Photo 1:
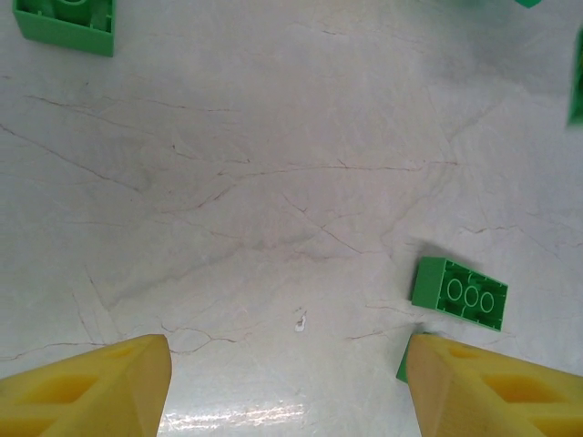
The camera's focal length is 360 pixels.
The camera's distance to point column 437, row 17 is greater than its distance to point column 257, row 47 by 65 millimetres.
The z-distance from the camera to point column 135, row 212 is 157 millimetres.
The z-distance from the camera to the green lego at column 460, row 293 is 218 millimetres.
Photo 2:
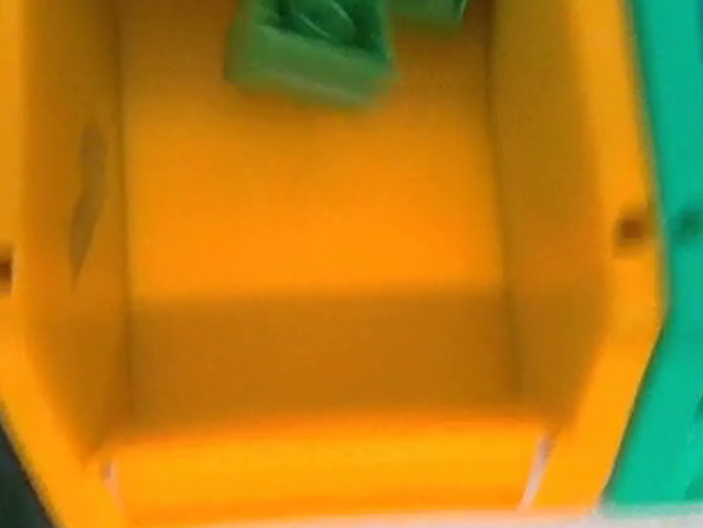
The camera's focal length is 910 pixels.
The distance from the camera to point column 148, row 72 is 241 millimetres.
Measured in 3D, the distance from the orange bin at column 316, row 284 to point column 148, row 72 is 72 millimetres.
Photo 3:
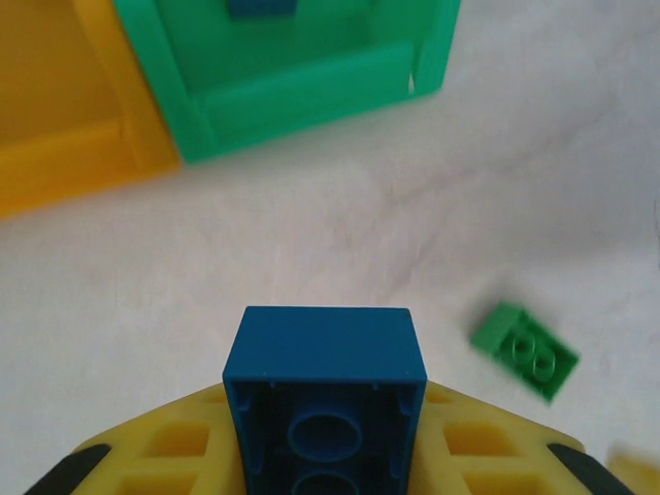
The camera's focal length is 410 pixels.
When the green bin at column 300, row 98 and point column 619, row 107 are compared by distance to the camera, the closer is the green bin at column 300, row 98.
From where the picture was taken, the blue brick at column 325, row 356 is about 69 millimetres away.
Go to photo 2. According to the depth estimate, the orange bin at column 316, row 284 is 236 millimetres from the camera.
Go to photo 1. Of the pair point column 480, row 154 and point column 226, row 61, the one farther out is point column 480, row 154.
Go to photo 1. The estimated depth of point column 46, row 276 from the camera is 141 millimetres.
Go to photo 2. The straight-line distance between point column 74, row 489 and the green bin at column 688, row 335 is 124 millimetres.
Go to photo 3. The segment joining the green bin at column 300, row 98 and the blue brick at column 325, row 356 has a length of 125 millimetres.
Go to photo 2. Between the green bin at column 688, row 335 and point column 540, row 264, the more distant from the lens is point column 540, row 264.
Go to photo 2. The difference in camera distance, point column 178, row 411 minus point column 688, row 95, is 64 millimetres.
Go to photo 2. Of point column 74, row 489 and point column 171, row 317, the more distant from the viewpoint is point column 171, row 317.
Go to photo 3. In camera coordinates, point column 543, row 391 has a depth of 215 millimetres.
